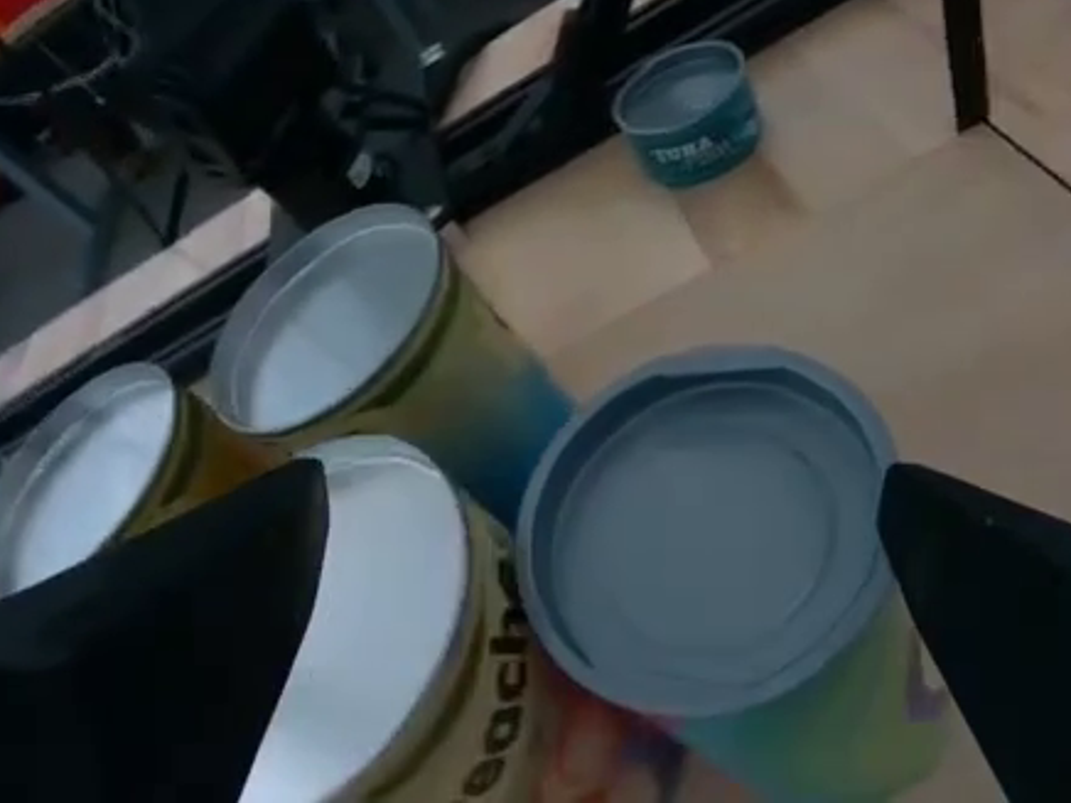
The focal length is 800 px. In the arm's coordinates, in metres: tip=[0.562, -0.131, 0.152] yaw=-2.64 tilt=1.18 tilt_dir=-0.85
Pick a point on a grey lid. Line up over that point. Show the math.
Grey lid: at (708, 509)
Where the gripper would land: (686, 583)
Offset right in the image: about 0.005 m
Offset up in the image: about 0.012 m
Image right, in the arm's axes = (cos(yaw), sin(yaw)) = (cos(-2.64), sin(-2.64)) = (-0.877, -0.481)
Image up, in the arm's axes = (-sin(yaw), cos(yaw)) = (0.481, -0.877)
Move = offset right * image right + offset up * image up = 0.005 * (-0.877, -0.481) + 0.012 * (0.481, -0.877) = (0.001, -0.013) m
New position = tip + move = (0.562, -0.131) + (0.001, -0.013) = (0.563, -0.144) m
Length of the move = sqrt(0.001^2 + (-0.013)^2) = 0.013 m
Lined up before the move (within 0.02 m)? 0.013 < 0.02, so yes
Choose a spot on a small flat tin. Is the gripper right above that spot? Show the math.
Small flat tin: at (693, 111)
Where the gripper would land: (686, 583)
Offset right in the image: about 0.009 m
Offset up in the image: about 0.276 m
Image right, in the arm's axes = (cos(yaw), sin(yaw)) = (cos(-2.64), sin(-2.64)) = (-0.877, -0.481)
Image up, in the arm's axes = (-sin(yaw), cos(yaw)) = (0.481, -0.877)
Move = offset right * image right + offset up * image up = 0.009 * (-0.877, -0.481) + 0.276 * (0.481, -0.877) = (0.125, -0.246) m
New position = tip + move = (0.562, -0.131) + (0.125, -0.246) = (0.687, -0.377) m
Length of the move = sqrt(0.125^2 + (-0.246)^2) = 0.276 m
Lined up (within 0.02 m)? 0.276 >= 0.02, so no
